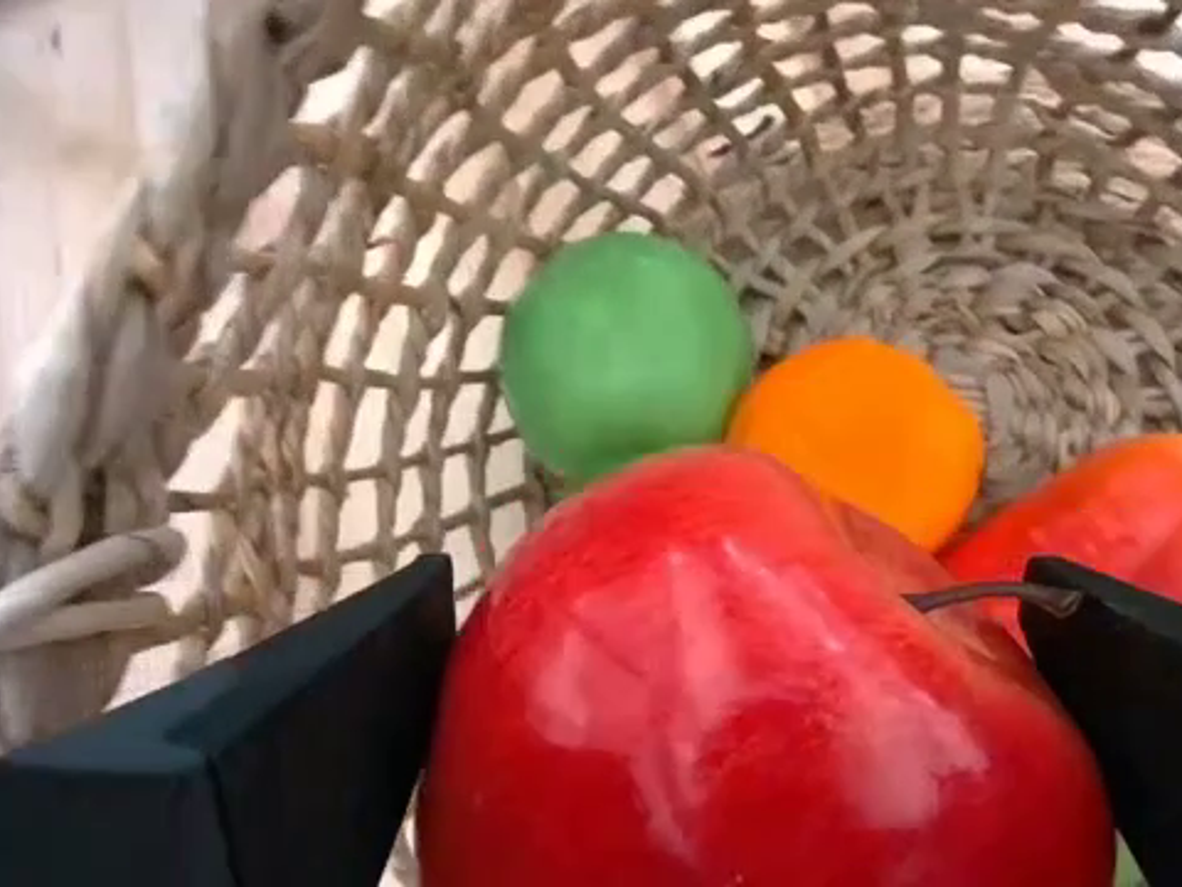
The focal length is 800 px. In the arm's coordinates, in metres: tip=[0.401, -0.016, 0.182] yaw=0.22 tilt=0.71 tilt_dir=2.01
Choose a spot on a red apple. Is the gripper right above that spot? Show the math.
Red apple: pixel (744, 703)
Where the gripper would land: (753, 583)
Error right in the image ≈ 0.002 m
Error up in the image ≈ -0.016 m
Image right, in the arm's axes = (cos(yaw), sin(yaw)) = (cos(0.22), sin(0.22)) = (0.976, 0.218)
Image up, in the arm's axes = (-sin(yaw), cos(yaw)) = (-0.218, 0.976)
Move = error right × image right + error up × image up = 0.002 × (0.976, 0.218) + (-0.016) × (-0.218, 0.976) = (0.005, -0.015) m
Target = tip + move = (0.401, -0.016) + (0.005, -0.015) = (0.406, -0.031) m
Distance to move = √(0.005² + (-0.015)²) = 0.016 m
Lined up (within 0.02 m)? 0.016 < 0.02, so yes
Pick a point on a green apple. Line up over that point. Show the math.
Green apple: pixel (624, 351)
Where the gripper would land: (753, 583)
Error right in the image ≈ -0.043 m
Error up in the image ≈ 0.082 m
Image right, in the arm's axes = (cos(yaw), sin(yaw)) = (cos(0.22), sin(0.22)) = (0.976, 0.218)
Image up, in the arm's axes = (-sin(yaw), cos(yaw)) = (-0.218, 0.976)
Move = error right × image right + error up × image up = -0.043 × (0.976, 0.218) + 0.082 × (-0.218, 0.976) = (-0.060, 0.071) m
Target = tip + move = (0.401, -0.016) + (-0.060, 0.071) = (0.341, 0.055) m
Distance to move = √((-0.060)² + 0.071²) = 0.093 m
Lined up already (within 0.02 m)? 0.093 ≥ 0.02, so no
